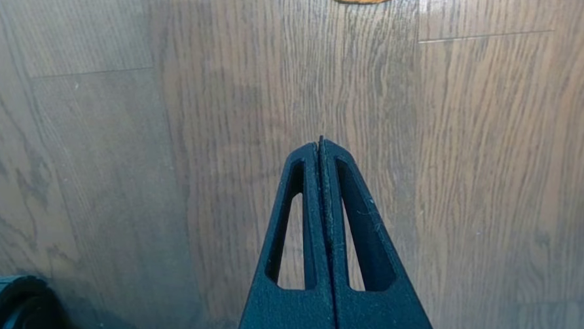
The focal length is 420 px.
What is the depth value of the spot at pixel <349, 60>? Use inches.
17.5
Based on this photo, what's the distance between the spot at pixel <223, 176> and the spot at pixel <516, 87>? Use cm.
33.6
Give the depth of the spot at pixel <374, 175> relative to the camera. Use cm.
49.2
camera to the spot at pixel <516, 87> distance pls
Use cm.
44.4
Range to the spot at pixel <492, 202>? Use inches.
19.6
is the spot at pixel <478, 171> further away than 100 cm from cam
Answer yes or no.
no
